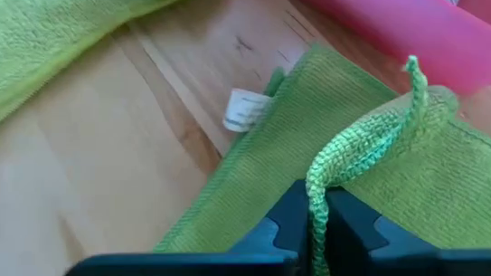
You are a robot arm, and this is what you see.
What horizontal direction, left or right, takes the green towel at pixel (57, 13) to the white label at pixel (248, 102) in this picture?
right

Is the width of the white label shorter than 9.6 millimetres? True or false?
false

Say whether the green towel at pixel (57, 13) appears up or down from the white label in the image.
up

